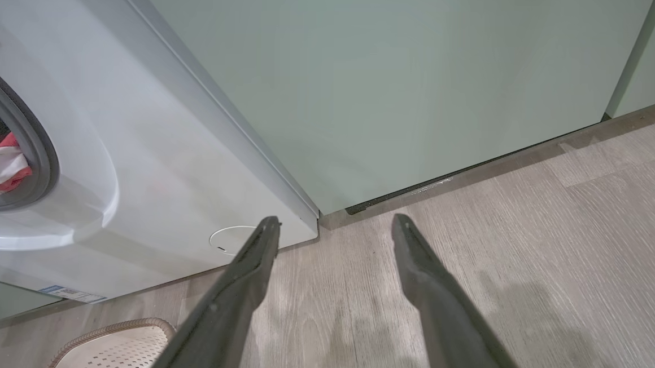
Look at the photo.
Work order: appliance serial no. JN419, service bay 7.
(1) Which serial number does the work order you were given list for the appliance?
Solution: The work order lists serial number JN419.
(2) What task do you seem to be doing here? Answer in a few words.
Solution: Probably handling laundry
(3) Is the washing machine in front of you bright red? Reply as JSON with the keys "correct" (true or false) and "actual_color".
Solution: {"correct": false, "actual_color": "white"}
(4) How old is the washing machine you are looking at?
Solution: I can't tell the washing machine's age from this photo.
(5) Which one is closer up, the spot at pixel [627, 281] or the pale green cabinet near [396, 77]? Use a full sentence.
Solution: Comparing the spot at pixel [627, 281] with the pale green cabinet near [396, 77], the nearer to the camera is the pale green cabinet near [396, 77].
